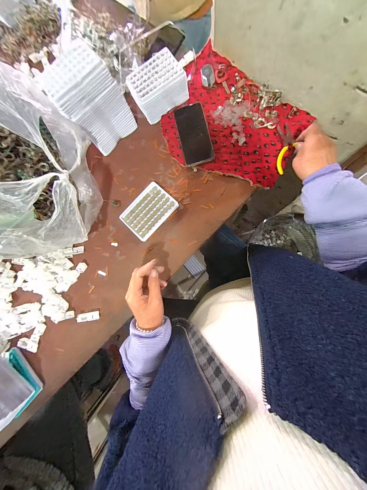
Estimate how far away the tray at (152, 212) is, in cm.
42.5
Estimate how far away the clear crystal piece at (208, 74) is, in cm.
45.0
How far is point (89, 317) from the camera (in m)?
0.410
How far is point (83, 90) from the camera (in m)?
0.357
